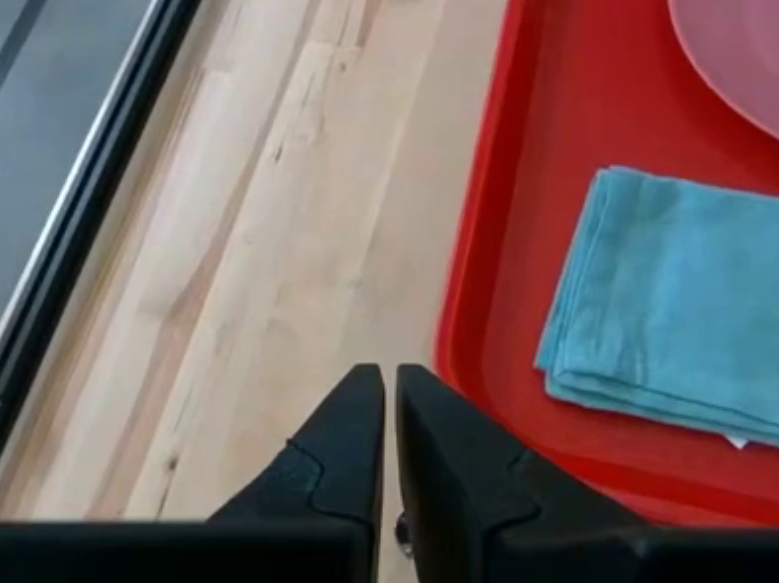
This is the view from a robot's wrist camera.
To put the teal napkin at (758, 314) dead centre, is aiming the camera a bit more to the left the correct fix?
No.
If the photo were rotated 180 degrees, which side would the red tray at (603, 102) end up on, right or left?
Left.
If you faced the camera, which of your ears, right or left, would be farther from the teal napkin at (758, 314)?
Right.
